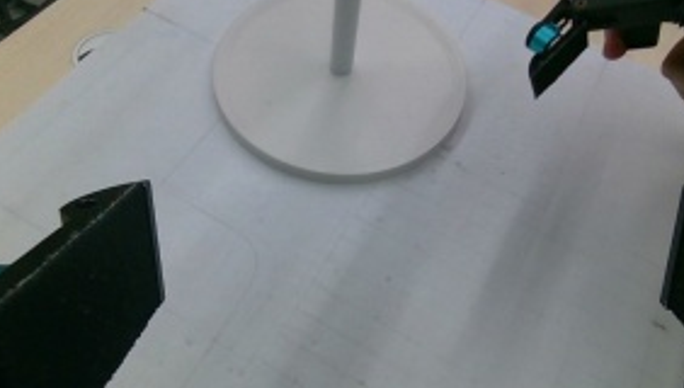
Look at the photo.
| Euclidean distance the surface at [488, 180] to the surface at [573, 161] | 77 mm. |
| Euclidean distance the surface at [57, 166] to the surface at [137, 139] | 57 mm. |
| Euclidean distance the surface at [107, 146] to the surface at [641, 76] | 460 mm. |
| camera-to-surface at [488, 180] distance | 400 mm. |
